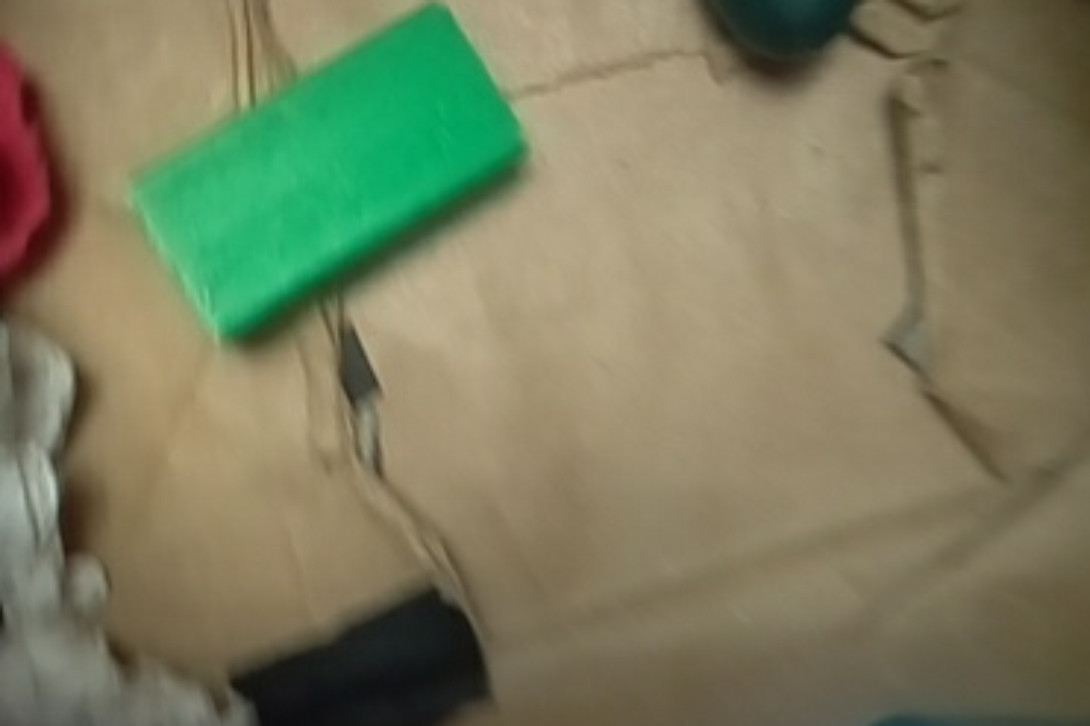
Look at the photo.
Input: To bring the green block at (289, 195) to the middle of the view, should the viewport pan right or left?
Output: left
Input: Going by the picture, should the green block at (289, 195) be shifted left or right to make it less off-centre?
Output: right
